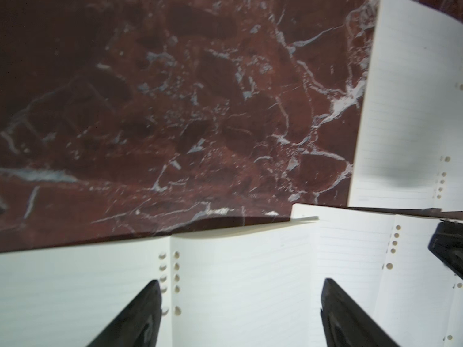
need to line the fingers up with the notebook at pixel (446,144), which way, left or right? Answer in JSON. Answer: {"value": "right"}
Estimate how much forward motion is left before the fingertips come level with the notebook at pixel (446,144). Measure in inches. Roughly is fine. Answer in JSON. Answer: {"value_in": 8}
